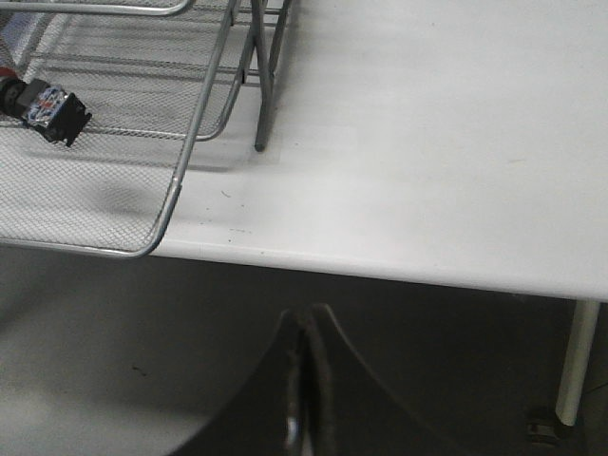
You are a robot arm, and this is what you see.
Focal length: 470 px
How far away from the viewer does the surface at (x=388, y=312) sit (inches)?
Around 39.4 inches
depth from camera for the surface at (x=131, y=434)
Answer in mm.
Around 1041 millimeters
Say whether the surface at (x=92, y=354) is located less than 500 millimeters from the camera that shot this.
No
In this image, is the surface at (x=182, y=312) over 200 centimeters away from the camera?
No
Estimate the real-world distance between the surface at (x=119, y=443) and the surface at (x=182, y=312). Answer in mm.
Around 308 millimeters
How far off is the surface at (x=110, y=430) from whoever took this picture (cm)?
Around 105.0 centimeters
